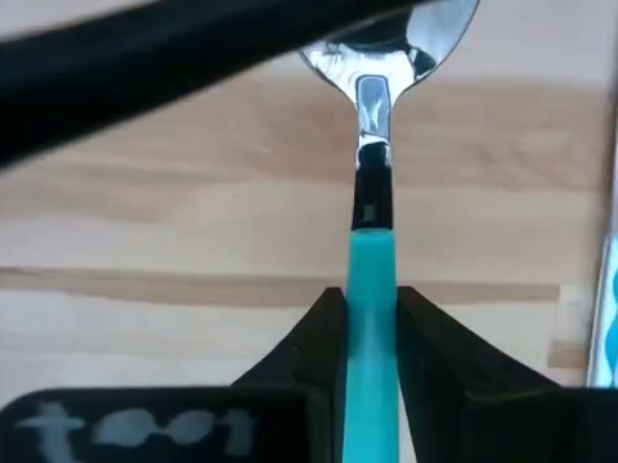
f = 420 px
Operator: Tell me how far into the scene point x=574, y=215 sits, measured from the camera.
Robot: about 7.2 inches
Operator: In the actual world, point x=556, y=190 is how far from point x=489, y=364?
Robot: about 5.8 inches
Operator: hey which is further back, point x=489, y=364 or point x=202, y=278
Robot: point x=202, y=278
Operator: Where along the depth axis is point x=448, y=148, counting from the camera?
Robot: about 7.1 inches
